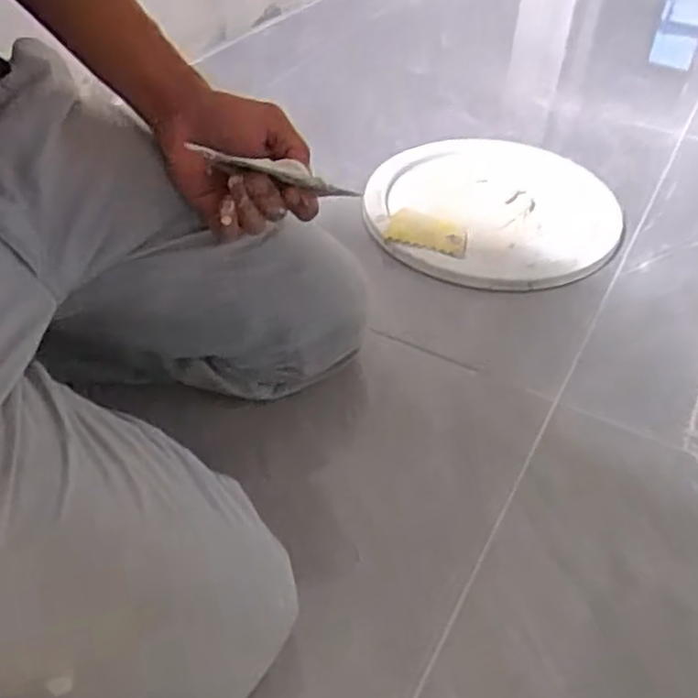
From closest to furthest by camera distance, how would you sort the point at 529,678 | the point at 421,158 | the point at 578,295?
the point at 529,678, the point at 578,295, the point at 421,158

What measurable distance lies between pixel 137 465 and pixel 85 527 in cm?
5.1

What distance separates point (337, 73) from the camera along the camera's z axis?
3.815 feet

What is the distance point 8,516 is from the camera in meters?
0.339

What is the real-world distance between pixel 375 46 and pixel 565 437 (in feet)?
2.892

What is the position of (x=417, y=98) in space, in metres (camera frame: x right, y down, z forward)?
(0.109, -0.400, 1.135)

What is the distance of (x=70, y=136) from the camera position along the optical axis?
0.480 meters

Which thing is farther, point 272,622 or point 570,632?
point 570,632

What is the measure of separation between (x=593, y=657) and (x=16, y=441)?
0.407 m

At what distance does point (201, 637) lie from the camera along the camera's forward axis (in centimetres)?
39.1

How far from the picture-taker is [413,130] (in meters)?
1.042

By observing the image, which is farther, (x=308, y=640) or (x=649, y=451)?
(x=649, y=451)

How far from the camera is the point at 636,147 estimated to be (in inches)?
40.37

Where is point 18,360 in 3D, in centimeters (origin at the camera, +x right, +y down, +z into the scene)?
(-18.0, 0.6, 38.8)

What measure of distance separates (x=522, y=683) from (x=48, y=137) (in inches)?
19.11

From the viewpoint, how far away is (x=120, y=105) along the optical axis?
1.706ft

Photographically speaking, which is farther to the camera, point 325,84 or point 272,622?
point 325,84

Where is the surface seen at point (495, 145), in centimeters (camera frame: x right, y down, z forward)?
(19.1, -26.7, 93.1)

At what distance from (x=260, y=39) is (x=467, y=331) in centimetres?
78.6

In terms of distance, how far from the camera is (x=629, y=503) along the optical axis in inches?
23.23

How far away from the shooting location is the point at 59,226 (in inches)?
17.66

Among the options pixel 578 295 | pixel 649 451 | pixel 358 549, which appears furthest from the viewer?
pixel 578 295

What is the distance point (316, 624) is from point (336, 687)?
4.6 cm
